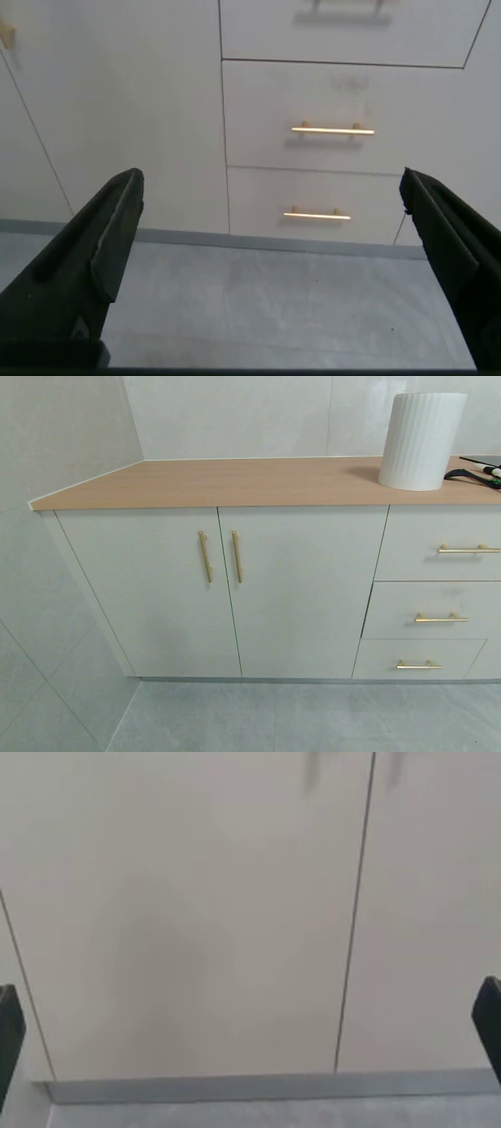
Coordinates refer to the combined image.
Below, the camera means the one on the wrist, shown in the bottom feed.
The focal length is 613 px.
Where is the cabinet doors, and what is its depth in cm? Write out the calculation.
Position in the image: (169, 873)
Endpoints: (0, 881), (357, 881)
Size in the image = 357 - 0 = 357 px
True size ≈ 39.0 cm
Distance = focal length × true size / size in the image = 613 × 39.0 / 357 = 67.0 cm
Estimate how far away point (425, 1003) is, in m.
0.78
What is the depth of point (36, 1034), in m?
0.81
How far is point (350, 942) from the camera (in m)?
0.72
